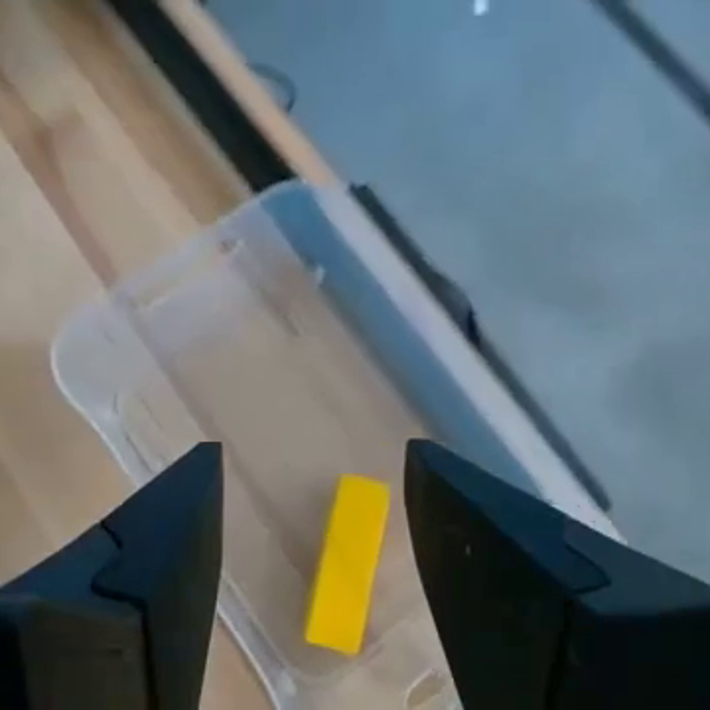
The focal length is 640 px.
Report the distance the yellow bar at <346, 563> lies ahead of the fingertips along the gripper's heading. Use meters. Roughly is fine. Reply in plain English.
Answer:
Ignoring sideways offset, the yellow bar at <346, 563> is ahead of the fingertips along the tool axis by 0.14m.
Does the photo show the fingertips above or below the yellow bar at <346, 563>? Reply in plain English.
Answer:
In the photo, the fingertips are above the yellow bar at <346, 563>.
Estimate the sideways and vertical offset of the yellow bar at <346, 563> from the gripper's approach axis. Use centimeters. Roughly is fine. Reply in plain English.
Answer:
Aligning the claw with the yellow bar at <346, 563> in the tool frame takes 3cm to the right and 13cm down.
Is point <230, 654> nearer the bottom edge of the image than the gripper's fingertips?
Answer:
Yes.
